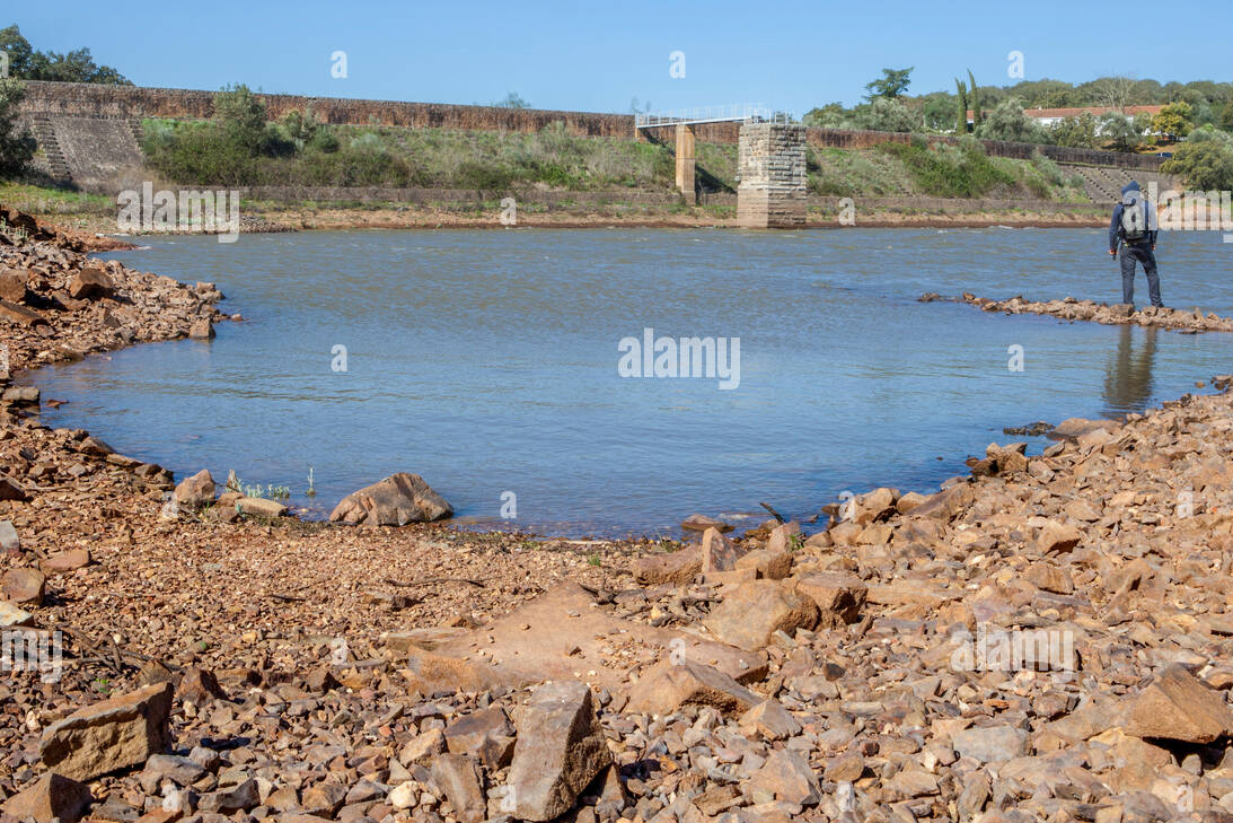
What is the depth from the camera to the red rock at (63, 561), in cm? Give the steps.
Edge pixels: (41, 566), (90, 555)
True size across the view ≈ 27.1 cm
Size in pixels = √((90 - 41)² + (566 - 555)²) = 50 px
Focal length ≈ 1170 px
Distance = focal length · true size / size in pixels = 1170 · 27.1 / 50 = 634.1 cm
